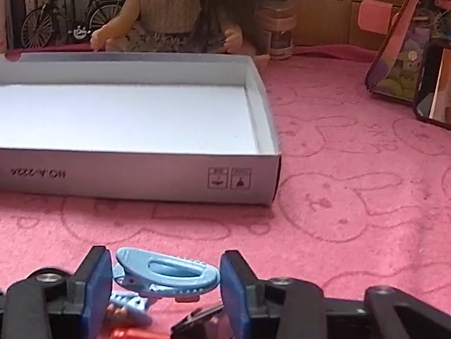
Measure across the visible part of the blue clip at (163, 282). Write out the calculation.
Physical size ≈ 1.4 cm
Edges: (161, 298), (169, 255)
Size in the image = √((169 - 161)² + (298 - 255)²) = 44 px
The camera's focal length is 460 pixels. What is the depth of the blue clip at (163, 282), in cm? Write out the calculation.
Depth = focal length × physical size / size in the image = 460 × 1.4 / 44 = 14.6 cm
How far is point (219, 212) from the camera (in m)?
0.283
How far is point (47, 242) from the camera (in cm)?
25.5
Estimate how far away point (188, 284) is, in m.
0.143
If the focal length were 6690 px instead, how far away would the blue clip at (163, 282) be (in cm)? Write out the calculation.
Depth = focal length × physical size / size in the image = 6690 × 1.4 / 44 = 212.9 cm
